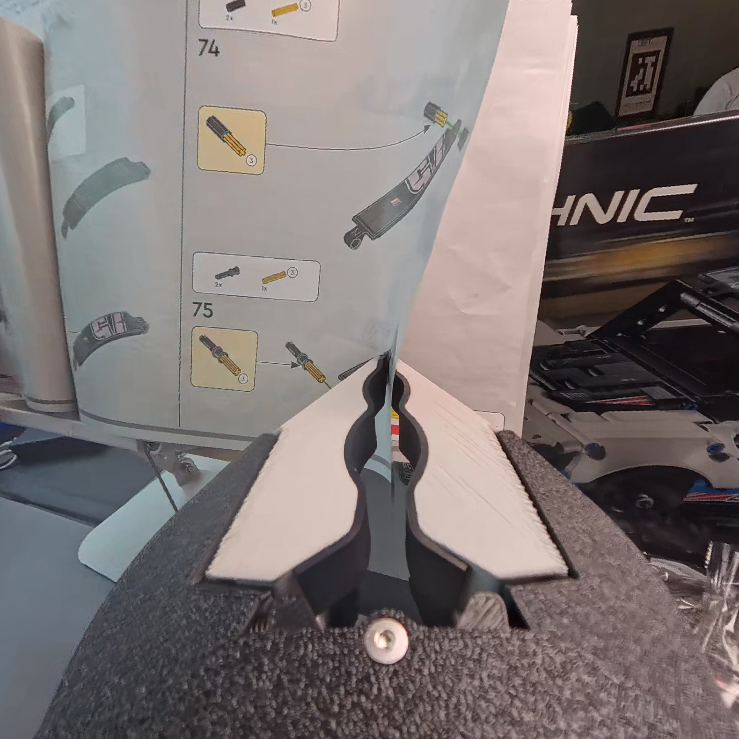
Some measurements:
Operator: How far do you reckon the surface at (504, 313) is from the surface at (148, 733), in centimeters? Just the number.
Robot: 15.5
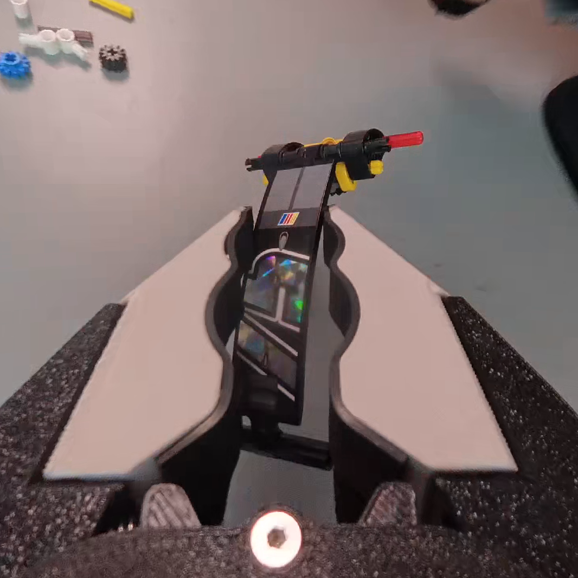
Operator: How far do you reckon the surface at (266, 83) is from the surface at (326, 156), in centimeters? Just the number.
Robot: 11.1
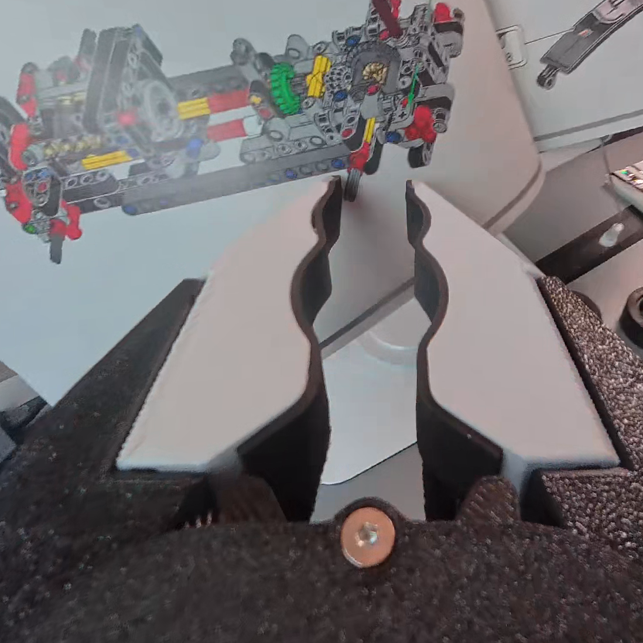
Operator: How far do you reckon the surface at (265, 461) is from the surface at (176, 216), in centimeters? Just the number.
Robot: 10.7
